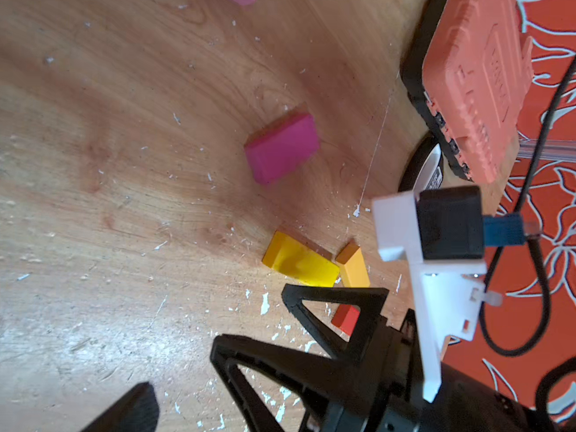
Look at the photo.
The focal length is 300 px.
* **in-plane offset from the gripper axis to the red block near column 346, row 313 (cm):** right by 5.4, down by 14.7
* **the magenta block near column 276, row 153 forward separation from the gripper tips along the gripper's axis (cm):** 15.8
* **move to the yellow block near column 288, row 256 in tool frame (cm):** left by 1.0, down by 4.9, forward by 15.8
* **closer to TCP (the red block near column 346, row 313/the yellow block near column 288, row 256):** yellow block
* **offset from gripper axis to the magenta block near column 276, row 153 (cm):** left by 1.8, up by 3.5
